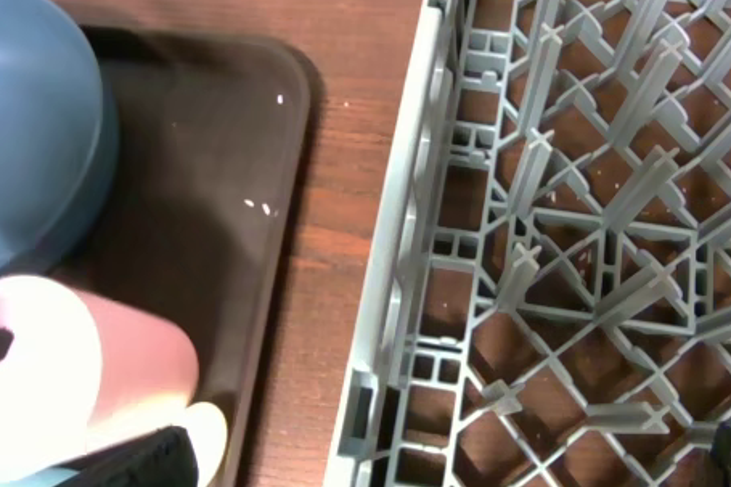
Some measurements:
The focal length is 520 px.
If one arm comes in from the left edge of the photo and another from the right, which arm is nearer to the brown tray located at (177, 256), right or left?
left
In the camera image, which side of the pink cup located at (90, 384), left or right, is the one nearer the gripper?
right
